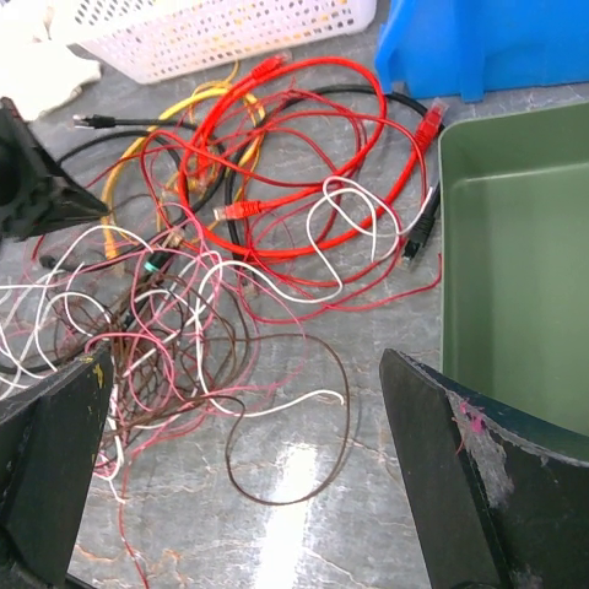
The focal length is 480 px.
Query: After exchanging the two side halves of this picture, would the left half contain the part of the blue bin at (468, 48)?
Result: yes
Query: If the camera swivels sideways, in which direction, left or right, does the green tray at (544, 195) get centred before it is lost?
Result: right
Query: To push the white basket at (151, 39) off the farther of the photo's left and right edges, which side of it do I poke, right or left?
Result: left
